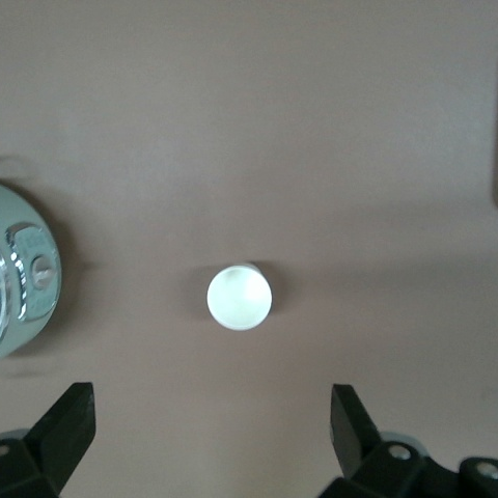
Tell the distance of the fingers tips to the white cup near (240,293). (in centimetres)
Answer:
33.2 cm.
